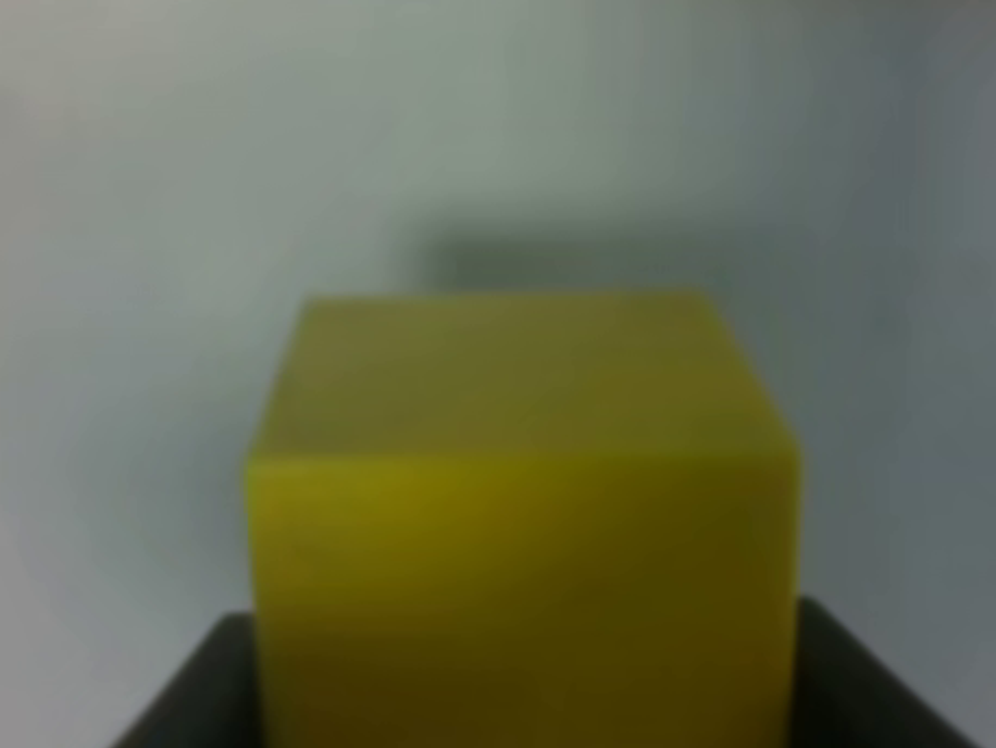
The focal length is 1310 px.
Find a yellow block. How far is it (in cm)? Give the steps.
Position in the image: (523, 501)
Edge pixels: (255, 577), (792, 577)
Apparent size = 792 - 255 = 537 px
Actual size ~ 4.0 cm
Distance = focal length * actual size / apparent size = 1310 * 4.0 / 537 = 9.8 cm
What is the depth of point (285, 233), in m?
0.14
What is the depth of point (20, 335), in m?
0.15
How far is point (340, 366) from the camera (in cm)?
11.3
